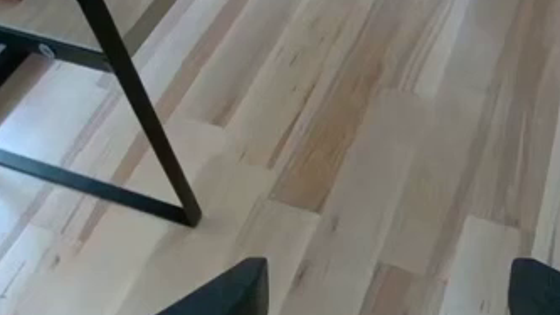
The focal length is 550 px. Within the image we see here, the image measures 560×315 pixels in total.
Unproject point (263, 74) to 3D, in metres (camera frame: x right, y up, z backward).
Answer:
(-0.012, 0.063, -0.432)

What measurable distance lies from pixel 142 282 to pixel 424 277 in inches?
6.76

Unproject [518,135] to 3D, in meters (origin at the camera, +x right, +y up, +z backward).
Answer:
(0.169, 0.016, -0.370)

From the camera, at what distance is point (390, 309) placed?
309 millimetres

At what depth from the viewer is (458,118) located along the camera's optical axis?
1.260ft

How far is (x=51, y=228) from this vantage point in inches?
14.58

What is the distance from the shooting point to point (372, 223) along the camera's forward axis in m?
0.343

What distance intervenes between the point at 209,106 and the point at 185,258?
12.3 cm

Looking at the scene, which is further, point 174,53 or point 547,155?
point 174,53

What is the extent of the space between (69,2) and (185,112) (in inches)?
6.38

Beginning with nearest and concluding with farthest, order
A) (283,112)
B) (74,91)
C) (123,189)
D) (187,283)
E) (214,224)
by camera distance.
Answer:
(187,283) < (214,224) < (123,189) < (283,112) < (74,91)

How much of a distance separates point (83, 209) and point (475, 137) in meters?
0.271

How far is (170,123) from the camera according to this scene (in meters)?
0.412

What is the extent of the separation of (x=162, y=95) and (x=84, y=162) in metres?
0.075

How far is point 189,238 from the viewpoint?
0.353 m

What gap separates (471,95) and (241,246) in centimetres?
20.2

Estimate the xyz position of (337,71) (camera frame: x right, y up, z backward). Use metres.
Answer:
(0.045, 0.066, -0.424)

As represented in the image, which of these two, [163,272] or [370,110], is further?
[370,110]

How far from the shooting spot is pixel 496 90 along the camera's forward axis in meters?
0.396

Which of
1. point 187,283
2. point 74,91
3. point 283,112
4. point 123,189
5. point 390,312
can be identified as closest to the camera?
point 390,312

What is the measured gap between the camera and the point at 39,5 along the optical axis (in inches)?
10.35

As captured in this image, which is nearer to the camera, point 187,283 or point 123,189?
point 187,283

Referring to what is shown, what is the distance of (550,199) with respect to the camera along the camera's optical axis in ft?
1.105
